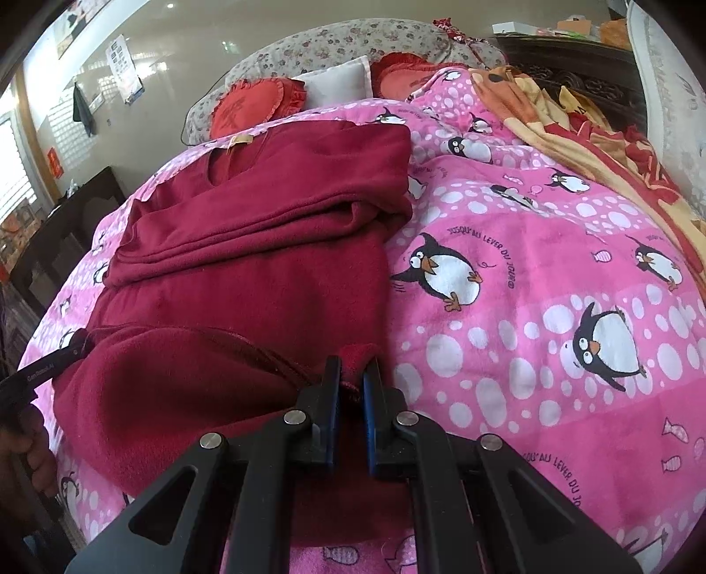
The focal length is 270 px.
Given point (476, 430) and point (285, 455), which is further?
point (476, 430)

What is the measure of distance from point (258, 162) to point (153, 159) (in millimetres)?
1603

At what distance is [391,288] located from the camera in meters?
0.151

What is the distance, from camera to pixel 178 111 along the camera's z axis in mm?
979

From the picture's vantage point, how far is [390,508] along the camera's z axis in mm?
83

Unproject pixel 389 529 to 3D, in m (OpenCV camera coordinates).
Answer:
(0.014, 0.093, 0.079)

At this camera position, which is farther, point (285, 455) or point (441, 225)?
point (441, 225)

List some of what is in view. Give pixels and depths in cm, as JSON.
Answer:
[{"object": "pink penguin blanket", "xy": [551, 274], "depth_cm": 13.0}]

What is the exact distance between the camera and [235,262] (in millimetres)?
182

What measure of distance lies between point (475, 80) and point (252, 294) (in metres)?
0.476

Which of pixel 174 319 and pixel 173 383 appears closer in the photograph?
pixel 173 383

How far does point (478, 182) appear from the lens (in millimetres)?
197

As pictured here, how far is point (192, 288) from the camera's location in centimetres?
17.8

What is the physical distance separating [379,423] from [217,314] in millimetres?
129

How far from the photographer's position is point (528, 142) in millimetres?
256

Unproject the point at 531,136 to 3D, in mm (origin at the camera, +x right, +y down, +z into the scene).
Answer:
(230, -209, 251)

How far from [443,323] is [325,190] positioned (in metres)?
0.121

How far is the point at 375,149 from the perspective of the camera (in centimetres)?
21.9
